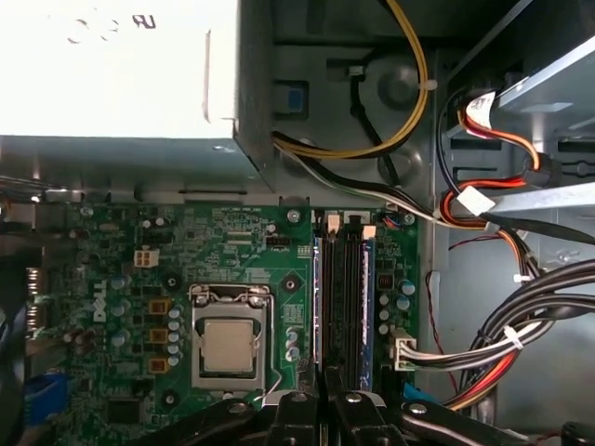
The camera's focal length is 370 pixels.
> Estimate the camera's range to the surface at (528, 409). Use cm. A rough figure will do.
I'd estimate 25 cm.
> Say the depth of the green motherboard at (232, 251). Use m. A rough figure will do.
About 0.23 m.
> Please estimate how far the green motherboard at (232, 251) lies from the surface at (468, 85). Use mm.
Best guess: 158 mm.
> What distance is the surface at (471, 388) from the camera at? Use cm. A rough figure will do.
Maybe 18 cm.
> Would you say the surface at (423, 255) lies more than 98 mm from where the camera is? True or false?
true
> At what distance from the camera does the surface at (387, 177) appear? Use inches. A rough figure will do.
Depth: 9 in.
